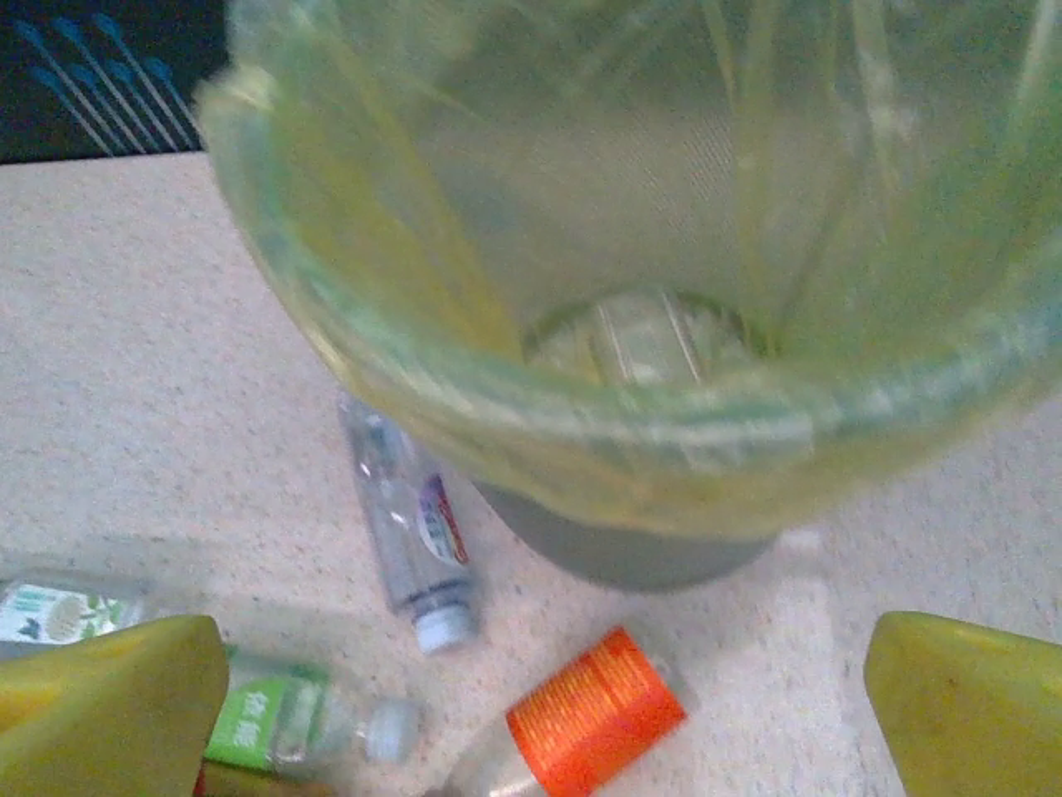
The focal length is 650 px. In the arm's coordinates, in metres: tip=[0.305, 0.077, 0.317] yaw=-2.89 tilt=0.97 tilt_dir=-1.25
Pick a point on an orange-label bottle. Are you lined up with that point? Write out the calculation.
Orange-label bottle: pixel (606, 706)
Going straight down, the gripper lands at: (603, 730)
Error right in the picture ≈ 0.002 m
Error up in the picture ≈ 0.011 m
Picture right, in the arm's axes = (cos(yaw), sin(yaw)) = (cos(-2.89), sin(-2.89)) = (-0.969, -0.249)
Picture up, in the arm's axes = (-sin(yaw), cos(yaw)) = (0.249, -0.969)
Move = error right × picture right + error up × picture up = 0.002 × (-0.969, -0.249) + 0.011 × (0.249, -0.969) = (0.001, -0.011) m
New position = tip + move = (0.305, 0.077) + (0.001, -0.011) = (0.306, 0.066) m
Distance to move = √(0.001² + (-0.011)²) = 0.011 m
Lined up (within 0.02 m)? 0.011 < 0.02, so yes
